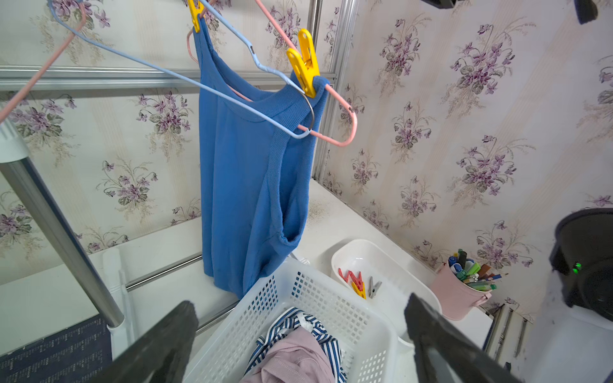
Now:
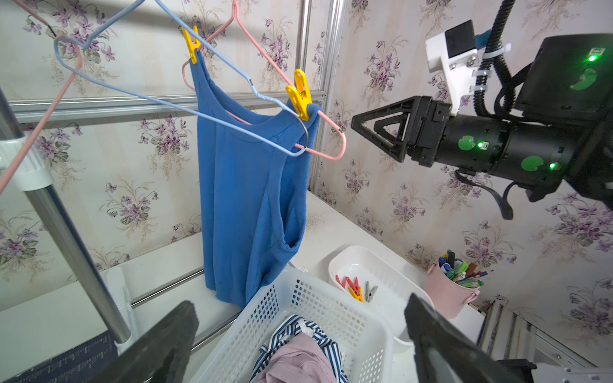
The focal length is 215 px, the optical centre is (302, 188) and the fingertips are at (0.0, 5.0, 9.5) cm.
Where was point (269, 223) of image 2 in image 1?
[268, 213]
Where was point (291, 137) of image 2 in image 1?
[294, 116]
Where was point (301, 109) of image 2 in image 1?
[306, 83]
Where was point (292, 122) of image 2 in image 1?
[296, 99]
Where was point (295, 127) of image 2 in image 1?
[299, 105]
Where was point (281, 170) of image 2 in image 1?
[282, 154]
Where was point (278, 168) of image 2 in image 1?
[279, 152]
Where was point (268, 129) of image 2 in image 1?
[270, 106]
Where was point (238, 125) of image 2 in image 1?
[239, 100]
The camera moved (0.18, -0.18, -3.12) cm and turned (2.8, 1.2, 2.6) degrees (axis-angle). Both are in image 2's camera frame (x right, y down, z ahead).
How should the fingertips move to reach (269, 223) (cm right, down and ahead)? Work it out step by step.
Same point in image 1: (268, 213)
Lens distortion: small
With the camera's turn undone = (268, 213) rotated by (-2.8, -1.2, -2.6) degrees = (265, 225)
Parallax in x = 265 - 269 = -4 px, too small to triangulate
Estimated depth ≈ 32.4 cm
Right of the camera ≈ -5.1 cm
Down from the camera ≈ 4.9 cm
From the fingertips = (right, down, depth) - fingertips = (-5.1, 4.9, 32.4) - (0.0, 5.0, 9.5) = (-5.1, -0.1, 22.9) cm
Would the fingertips close on that exact spot? no
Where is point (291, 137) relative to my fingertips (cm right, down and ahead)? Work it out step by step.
Same point in image 1: (294, 116)
Lens distortion: small, but non-square pixels can throw off triangulation
Estimated depth ≈ 25.4 cm
Right of the camera ≈ -1.4 cm
Down from the camera ≈ -5.7 cm
From the fingertips = (right, down, depth) - fingertips = (-1.4, -5.7, 25.4) - (0.0, 5.0, 9.5) = (-1.4, -10.7, 15.9) cm
Would the fingertips close on that exact spot? no
